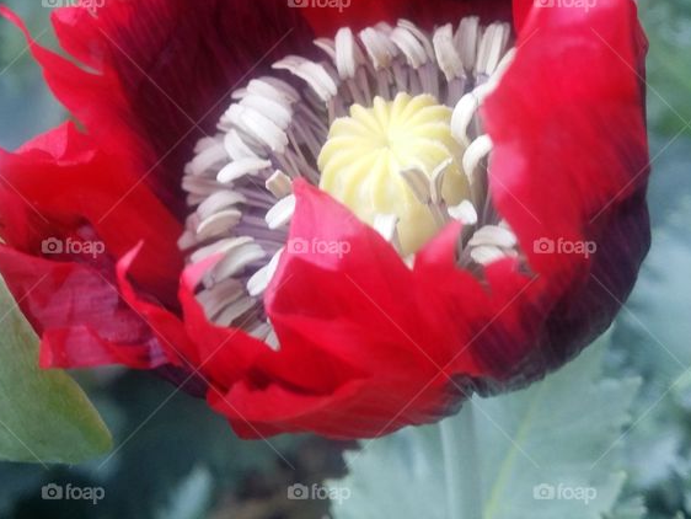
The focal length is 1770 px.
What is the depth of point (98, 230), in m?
0.160
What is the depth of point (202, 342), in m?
0.142
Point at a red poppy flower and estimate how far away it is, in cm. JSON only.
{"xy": [333, 145], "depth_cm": 16.5}
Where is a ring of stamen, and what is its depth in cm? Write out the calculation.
Pixel: (312, 145)
Edge pixels: (182, 249), (512, 57)
Span in pixels = √((512 - 182)² + (249 - 57)²) = 382 px
True span ≈ 3.7 cm
Distance = focal length × true span / span in pixels = 1770 × 3.7 / 382 = 17.1 cm
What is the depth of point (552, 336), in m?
0.144
